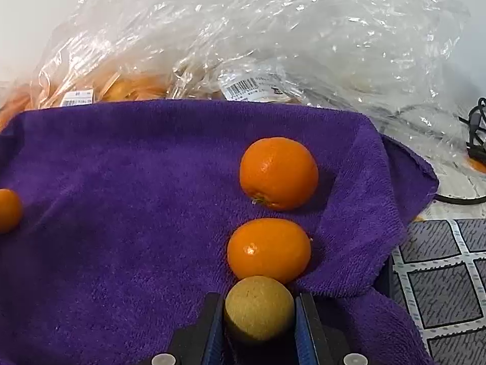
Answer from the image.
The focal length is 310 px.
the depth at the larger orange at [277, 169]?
around 153 mm
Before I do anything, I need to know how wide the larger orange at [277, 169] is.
around 42 mm
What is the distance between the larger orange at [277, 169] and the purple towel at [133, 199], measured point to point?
around 95 mm
